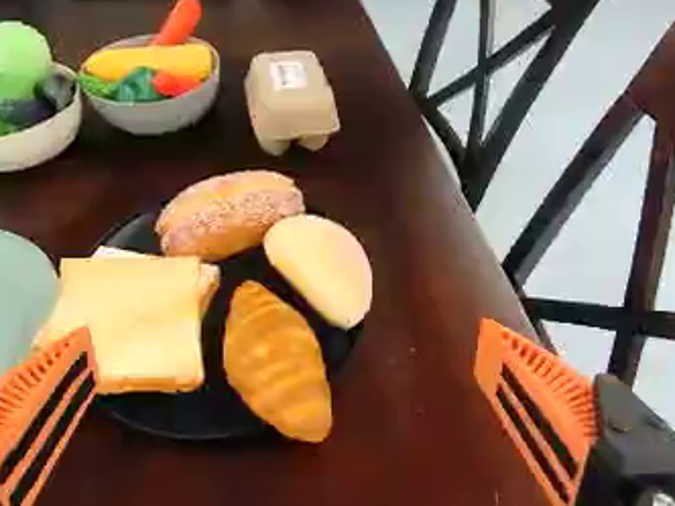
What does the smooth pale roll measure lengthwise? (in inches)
4 inches end to end.
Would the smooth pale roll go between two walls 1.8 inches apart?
no
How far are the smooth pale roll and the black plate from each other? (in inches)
Best guess: 6 inches.
